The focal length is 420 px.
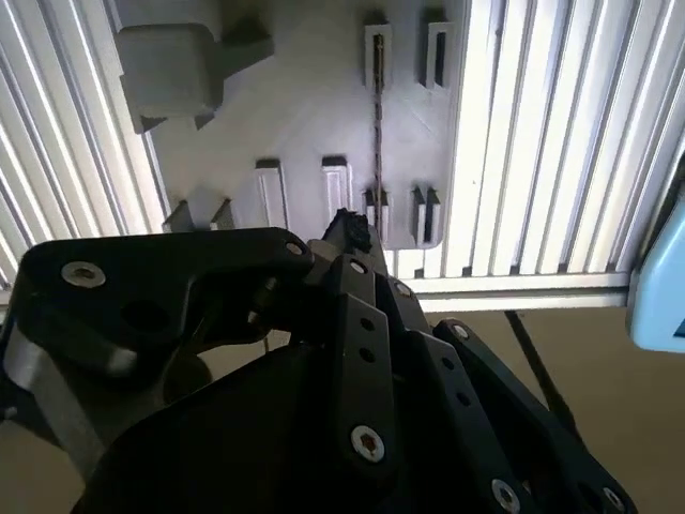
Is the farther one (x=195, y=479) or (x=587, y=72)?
(x=587, y=72)

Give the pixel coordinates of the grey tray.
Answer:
(290,118)

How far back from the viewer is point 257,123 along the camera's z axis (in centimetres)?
28.5

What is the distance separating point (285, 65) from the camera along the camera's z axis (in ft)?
0.876

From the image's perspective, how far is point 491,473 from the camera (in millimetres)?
67

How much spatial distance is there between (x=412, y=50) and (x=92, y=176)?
246 mm

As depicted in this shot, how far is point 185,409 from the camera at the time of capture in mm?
63

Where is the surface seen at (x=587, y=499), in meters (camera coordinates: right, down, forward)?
(0.046, 0.046, 0.079)

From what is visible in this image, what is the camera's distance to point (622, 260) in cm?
34.4

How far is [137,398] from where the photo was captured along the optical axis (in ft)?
0.217

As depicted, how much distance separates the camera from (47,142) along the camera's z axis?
30.1 centimetres

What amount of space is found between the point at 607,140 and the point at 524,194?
6.4cm

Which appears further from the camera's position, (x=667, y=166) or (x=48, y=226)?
(x=48, y=226)

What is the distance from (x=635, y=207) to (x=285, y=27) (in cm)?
28.5

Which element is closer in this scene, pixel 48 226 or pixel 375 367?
pixel 375 367

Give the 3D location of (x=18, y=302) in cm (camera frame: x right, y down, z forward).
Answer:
(-5.0, 0.7, 6.5)

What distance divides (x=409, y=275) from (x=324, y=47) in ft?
0.610

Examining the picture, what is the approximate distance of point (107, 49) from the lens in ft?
0.885
